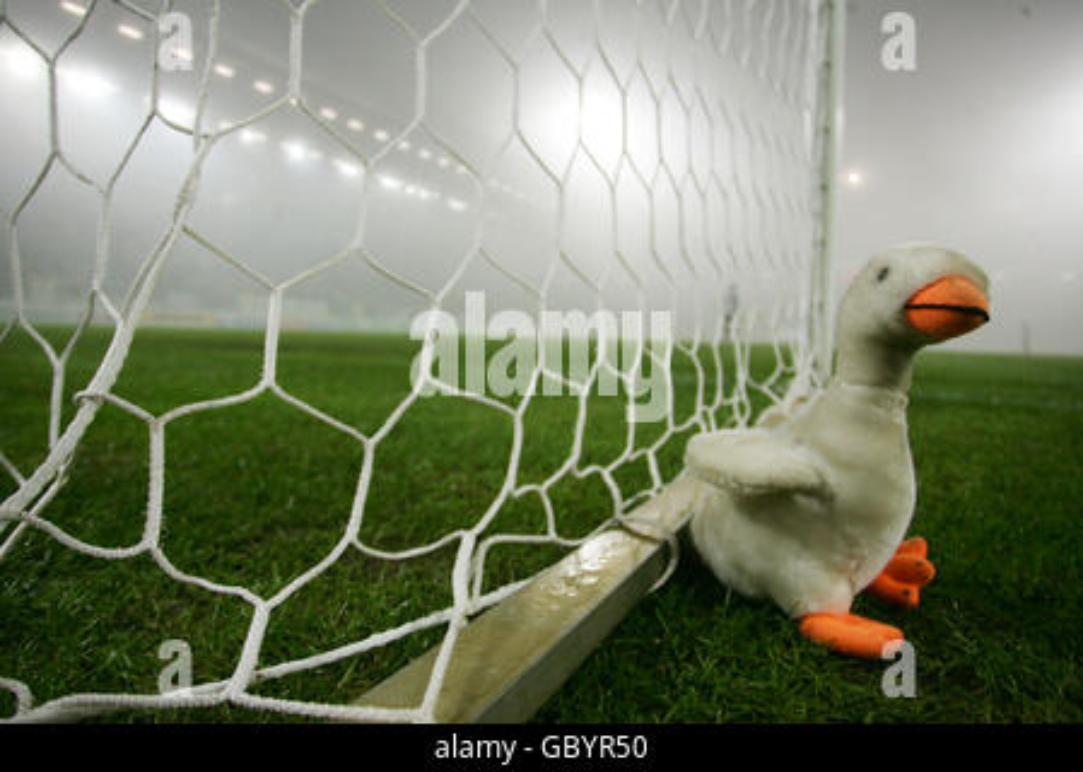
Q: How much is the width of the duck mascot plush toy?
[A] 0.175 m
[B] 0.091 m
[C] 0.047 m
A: [A] 0.175 m
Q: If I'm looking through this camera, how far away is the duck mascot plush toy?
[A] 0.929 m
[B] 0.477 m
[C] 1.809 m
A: [B] 0.477 m
